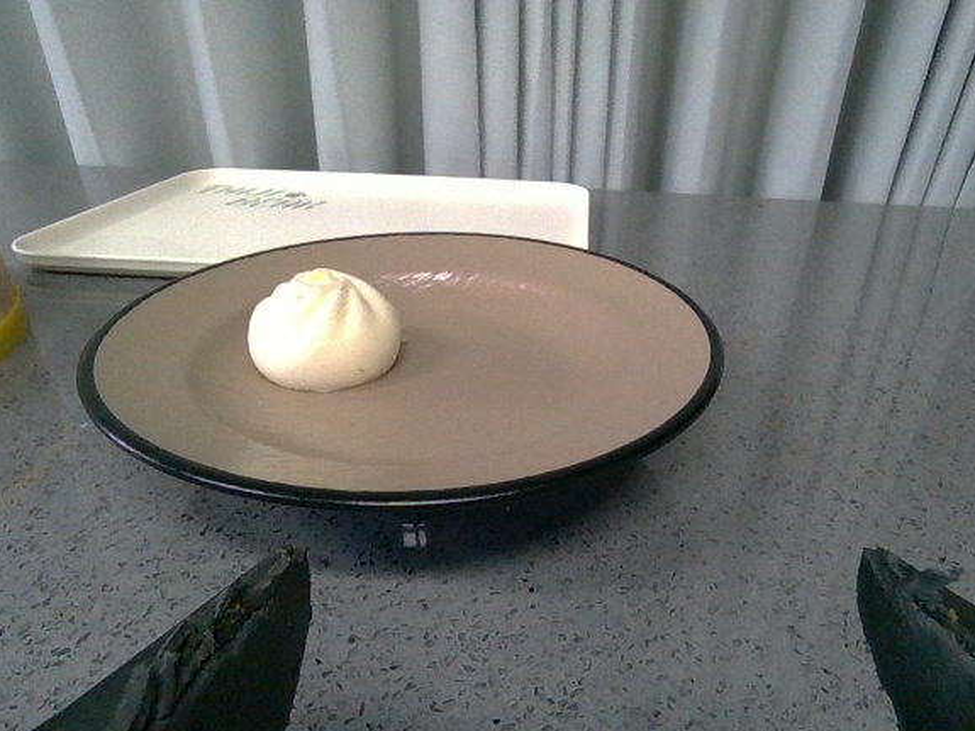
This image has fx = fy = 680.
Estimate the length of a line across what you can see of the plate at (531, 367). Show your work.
Actual span ≈ 20.2 cm
Opposite edges: (77, 374), (721, 374)
Span in pixels = 721 − 77 = 644 px
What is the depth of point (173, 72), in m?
0.695
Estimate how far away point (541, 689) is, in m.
0.171
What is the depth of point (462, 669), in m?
0.176
